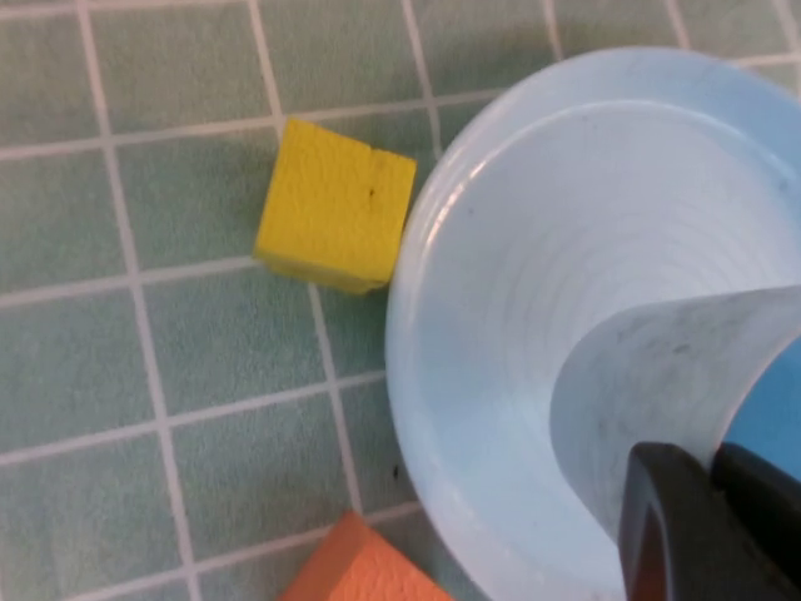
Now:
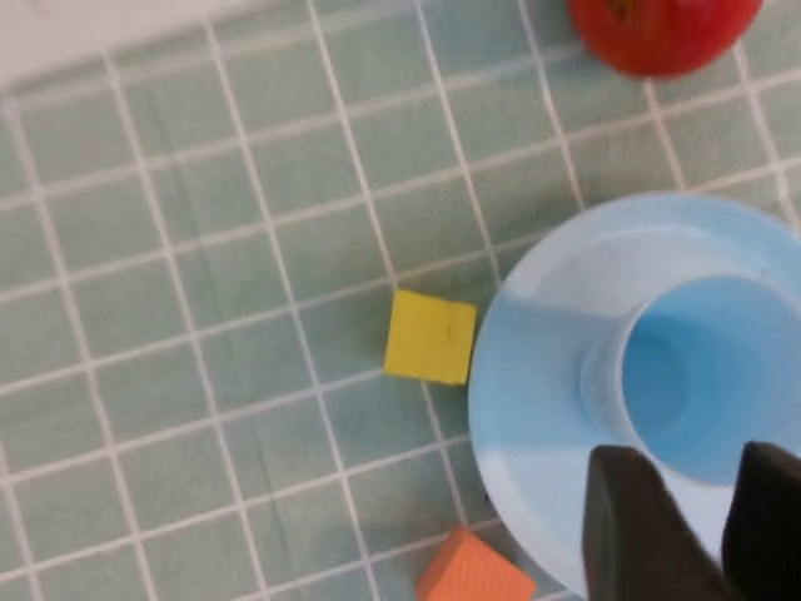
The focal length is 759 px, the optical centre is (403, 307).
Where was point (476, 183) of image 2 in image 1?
[416, 4]
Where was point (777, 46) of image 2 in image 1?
out of view
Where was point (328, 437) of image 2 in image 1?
[145, 360]
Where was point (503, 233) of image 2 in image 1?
[450, 82]
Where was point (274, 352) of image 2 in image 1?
[64, 210]
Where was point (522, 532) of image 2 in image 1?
[455, 527]
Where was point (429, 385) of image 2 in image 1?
[322, 291]
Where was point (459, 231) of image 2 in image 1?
[388, 67]
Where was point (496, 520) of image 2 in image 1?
[409, 507]
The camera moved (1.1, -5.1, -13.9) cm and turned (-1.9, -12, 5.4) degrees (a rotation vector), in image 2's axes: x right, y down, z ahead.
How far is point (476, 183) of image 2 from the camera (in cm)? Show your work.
Match in image 1: (416, 4)
Lens distortion: small
Without the rotation = (416, 4) rotated by (1.9, 12, -5.4) degrees = (548, -40)
Disparity in y = -40 - 183 = -223 px
Pixels from centre = -40 - 307 = -347 px
Depth = (focal length * move down - pixels from centre * move ahead) / disparity = (759 * (-5.1) - (-347) * (-13.9)) / (-223) = (-3870.9 - 4823.3) / (-223) = -8694.2 / (-223) = 39.0 cm
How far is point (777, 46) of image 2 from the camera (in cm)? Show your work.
Match in image 1: out of view, so can't triangulate
Depth by eye ≈ 39.6 cm
